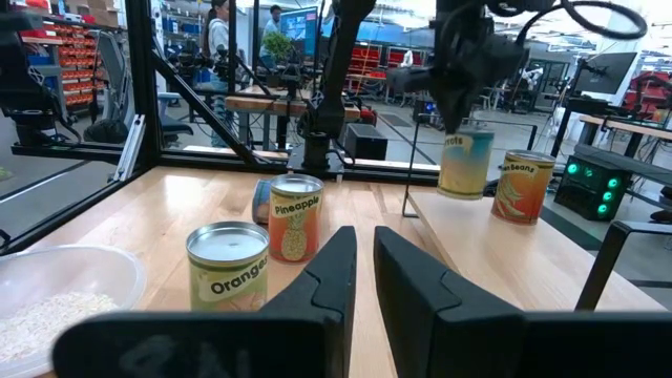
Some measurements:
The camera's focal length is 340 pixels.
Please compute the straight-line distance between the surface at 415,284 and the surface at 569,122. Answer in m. 4.62
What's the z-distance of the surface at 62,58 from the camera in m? 3.16
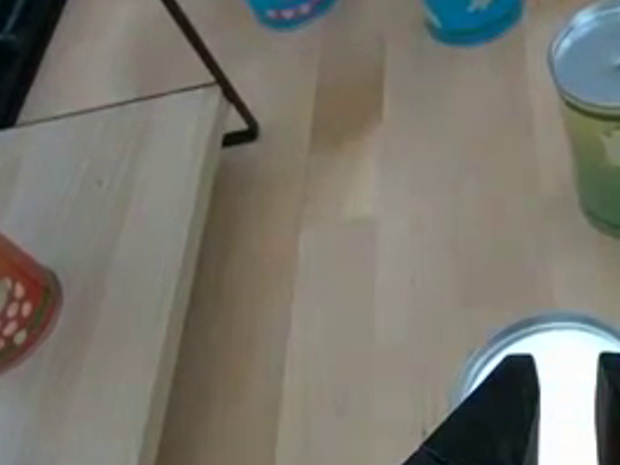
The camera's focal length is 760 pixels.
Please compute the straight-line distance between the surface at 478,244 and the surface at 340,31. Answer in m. 0.22
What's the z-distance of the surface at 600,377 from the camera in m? 0.09
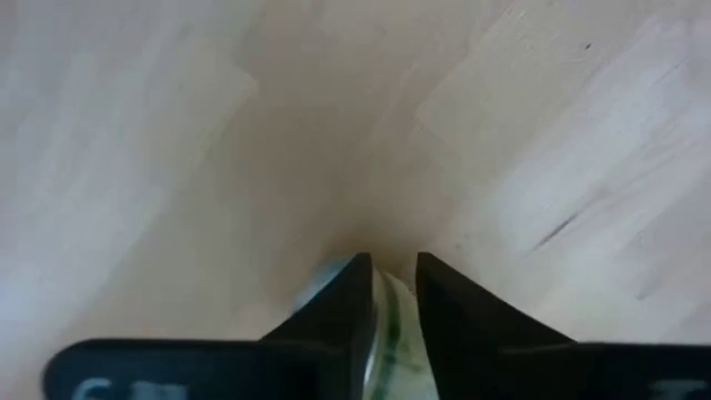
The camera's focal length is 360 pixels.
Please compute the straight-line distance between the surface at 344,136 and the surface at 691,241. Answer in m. 0.22
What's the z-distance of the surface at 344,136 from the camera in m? 0.13
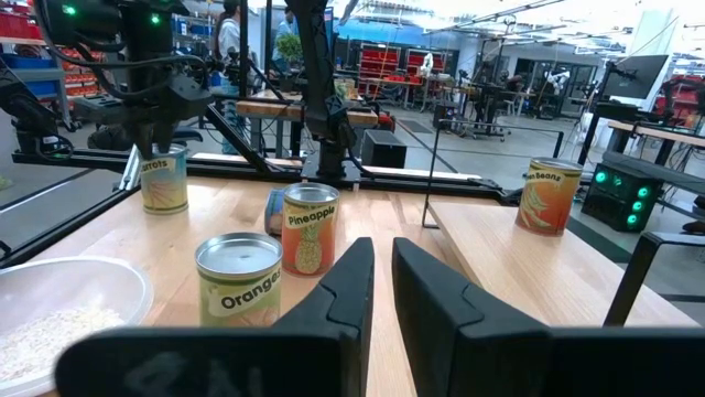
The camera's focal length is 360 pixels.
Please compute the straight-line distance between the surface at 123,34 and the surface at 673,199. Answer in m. 4.37
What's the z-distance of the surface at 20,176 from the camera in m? 0.69
